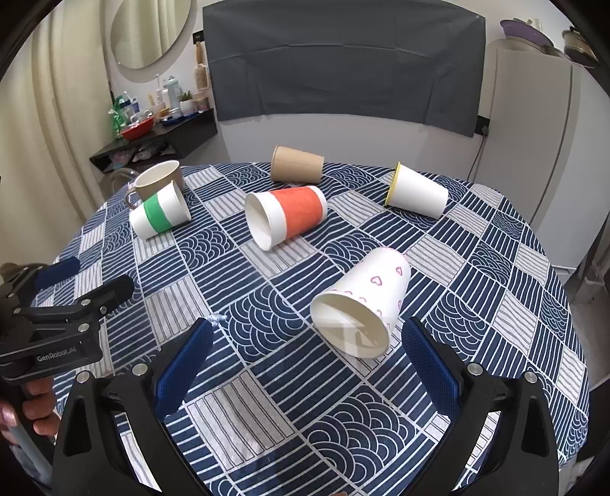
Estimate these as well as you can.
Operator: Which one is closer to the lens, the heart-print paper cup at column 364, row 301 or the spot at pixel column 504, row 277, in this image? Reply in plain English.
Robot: The heart-print paper cup at column 364, row 301, it seems.
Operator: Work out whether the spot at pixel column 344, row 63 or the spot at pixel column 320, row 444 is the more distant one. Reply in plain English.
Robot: The spot at pixel column 344, row 63 is further.
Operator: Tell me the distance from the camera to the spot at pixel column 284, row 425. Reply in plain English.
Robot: 156 mm or so.
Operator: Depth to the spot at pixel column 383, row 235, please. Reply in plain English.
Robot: It's roughly 315 mm from the lens.
